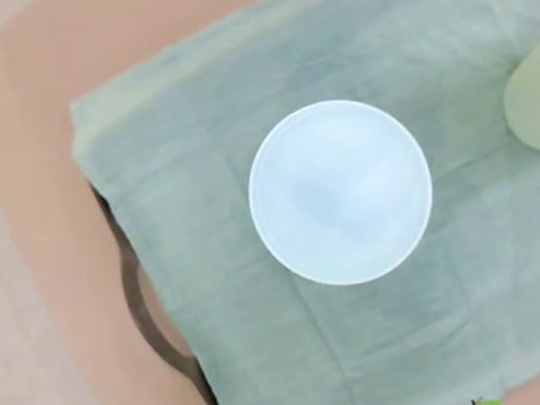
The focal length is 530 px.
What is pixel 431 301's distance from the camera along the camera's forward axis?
0.382 metres

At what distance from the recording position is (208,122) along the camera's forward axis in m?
0.388

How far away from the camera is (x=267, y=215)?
0.356m

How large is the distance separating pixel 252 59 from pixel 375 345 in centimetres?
23.1

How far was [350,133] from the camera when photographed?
341 mm

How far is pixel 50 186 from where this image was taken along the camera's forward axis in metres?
0.415

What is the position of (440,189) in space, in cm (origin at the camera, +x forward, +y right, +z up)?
(37.2, 12.3, 1.1)

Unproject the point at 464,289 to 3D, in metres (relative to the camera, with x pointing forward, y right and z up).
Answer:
(0.378, 0.146, -0.064)

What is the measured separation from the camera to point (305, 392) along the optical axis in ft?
1.294

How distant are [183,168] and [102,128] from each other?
74 mm

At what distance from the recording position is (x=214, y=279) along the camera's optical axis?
400 mm

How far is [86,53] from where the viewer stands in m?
0.403

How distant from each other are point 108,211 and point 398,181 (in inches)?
8.80

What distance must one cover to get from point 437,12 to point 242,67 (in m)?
0.148

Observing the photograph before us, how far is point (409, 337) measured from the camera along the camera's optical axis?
0.385 metres

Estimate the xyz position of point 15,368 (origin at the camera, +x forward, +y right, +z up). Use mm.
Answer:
(1367, -740, -462)

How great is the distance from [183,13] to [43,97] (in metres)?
0.134

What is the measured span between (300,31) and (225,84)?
6.6 cm
